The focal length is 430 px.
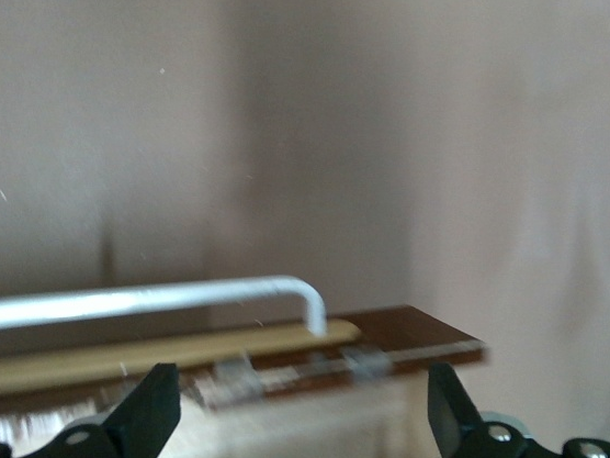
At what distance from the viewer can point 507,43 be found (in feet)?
1.325

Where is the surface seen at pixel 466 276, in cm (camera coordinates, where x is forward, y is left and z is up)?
(42.9, -16.6, -4.8)

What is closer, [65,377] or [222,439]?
[65,377]

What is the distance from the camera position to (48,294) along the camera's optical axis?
32.8 centimetres

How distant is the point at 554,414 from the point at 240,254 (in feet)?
1.387

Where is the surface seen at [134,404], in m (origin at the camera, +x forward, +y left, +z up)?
(0.126, 0.049, -0.051)

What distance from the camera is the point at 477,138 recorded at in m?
0.410

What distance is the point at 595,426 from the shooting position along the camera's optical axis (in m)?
0.513

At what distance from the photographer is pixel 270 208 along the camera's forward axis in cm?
36.3

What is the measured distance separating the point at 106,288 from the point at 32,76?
16.1cm

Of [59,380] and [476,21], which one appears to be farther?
[476,21]

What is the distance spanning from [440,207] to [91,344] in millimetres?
326

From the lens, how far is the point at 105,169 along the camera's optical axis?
0.326 m

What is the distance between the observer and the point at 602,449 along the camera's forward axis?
9.3cm

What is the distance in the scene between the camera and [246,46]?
340 millimetres

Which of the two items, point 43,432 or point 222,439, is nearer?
point 43,432

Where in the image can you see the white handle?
(147, 303)

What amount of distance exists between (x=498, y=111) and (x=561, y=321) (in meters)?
0.252
